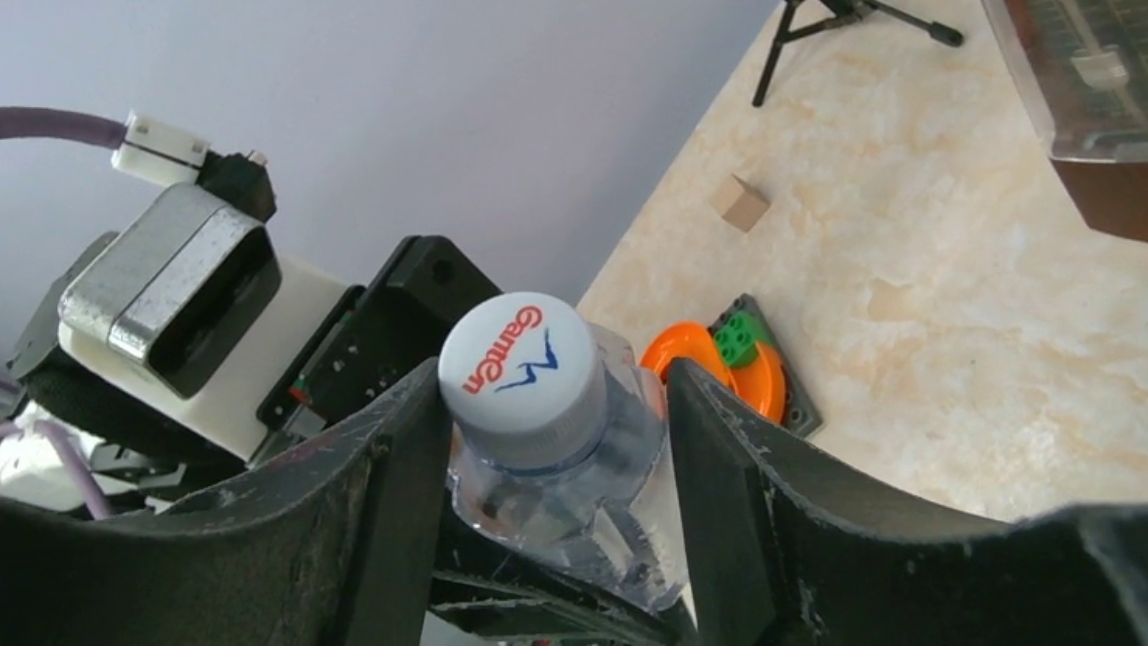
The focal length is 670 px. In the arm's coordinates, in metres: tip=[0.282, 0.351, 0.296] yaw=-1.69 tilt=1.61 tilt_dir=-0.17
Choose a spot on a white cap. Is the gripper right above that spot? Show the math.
White cap: pixel (522, 382)
Going straight down, the gripper lands at: (1100, 616)
Gap right in the picture ~ 0.011 m (as if seen from straight overhead; perspective puts the point's pixel left of the landing spot)
Gap up in the picture ~ -0.017 m (as if seen from straight overhead; perspective puts the point's pixel above the landing spot)
Picture right, in the arm's axes = (cos(yaw), sin(yaw)) = (cos(-1.69), sin(-1.69)) = (-0.119, -0.993)
Picture up, in the arm's axes = (-sin(yaw), cos(yaw)) = (0.993, -0.119)
Move = gap right * picture right + gap up * picture up = 0.011 * (-0.119, -0.993) + (-0.017) * (0.993, -0.119) = (-0.018, -0.009) m
Goal = tip + move = (0.282, 0.351) + (-0.018, -0.009) = (0.264, 0.342) m
Length of the move = sqrt((-0.018)**2 + (-0.009)**2) = 0.02012 m
Lined up (within 0.02 m)? 0.02012 >= 0.02, so no
